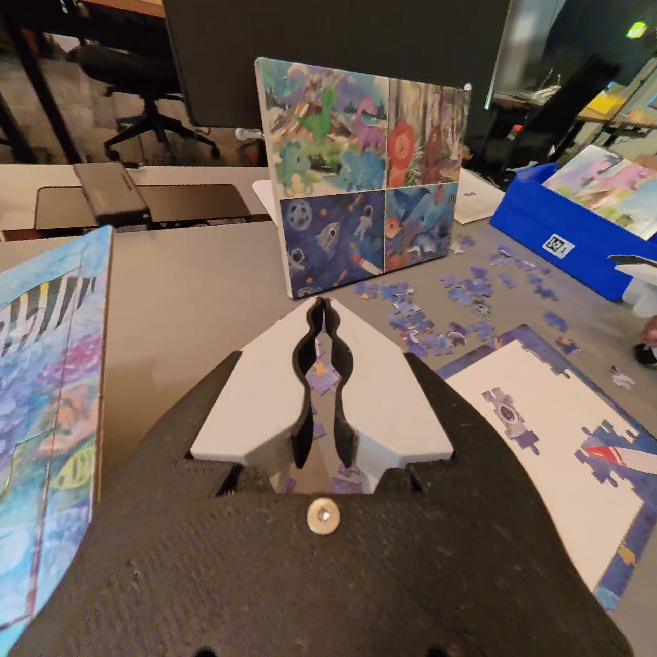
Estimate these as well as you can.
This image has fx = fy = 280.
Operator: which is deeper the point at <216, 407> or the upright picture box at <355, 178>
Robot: upright picture box at <355, 178>
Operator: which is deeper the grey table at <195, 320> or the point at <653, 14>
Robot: point at <653, 14>
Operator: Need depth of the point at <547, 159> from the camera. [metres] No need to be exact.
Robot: 2.13
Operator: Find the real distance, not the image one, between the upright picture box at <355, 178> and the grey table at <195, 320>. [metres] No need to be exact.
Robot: 0.24
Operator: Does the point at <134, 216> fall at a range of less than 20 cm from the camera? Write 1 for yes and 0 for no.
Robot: 0
